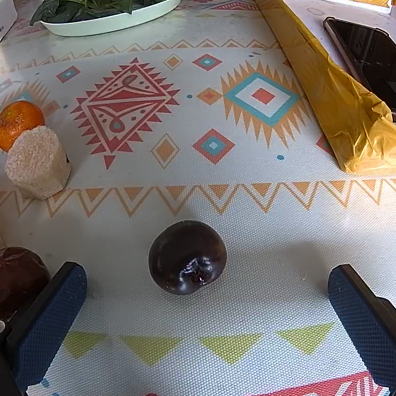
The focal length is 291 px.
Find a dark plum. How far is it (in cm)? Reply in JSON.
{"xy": [188, 258], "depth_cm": 9.7}
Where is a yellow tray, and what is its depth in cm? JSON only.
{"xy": [344, 111], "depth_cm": 13.3}
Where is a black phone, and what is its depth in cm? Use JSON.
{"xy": [387, 73], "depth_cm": 18.9}
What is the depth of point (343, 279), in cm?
9.5
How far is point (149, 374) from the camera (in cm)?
9.0
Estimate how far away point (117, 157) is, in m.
0.15
